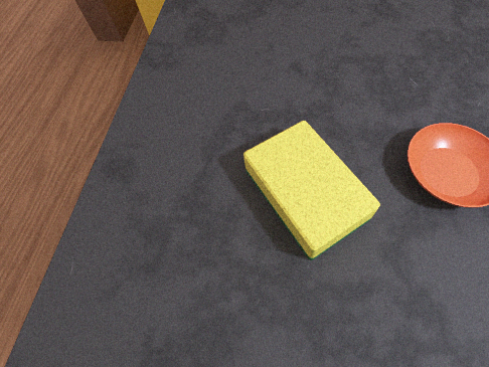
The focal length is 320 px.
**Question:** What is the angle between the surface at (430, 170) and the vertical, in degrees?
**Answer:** 90 deg

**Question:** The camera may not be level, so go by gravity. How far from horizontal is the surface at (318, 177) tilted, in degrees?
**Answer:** 0 deg

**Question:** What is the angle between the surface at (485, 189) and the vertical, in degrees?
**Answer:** 54 deg

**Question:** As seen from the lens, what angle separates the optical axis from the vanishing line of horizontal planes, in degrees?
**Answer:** 62 deg

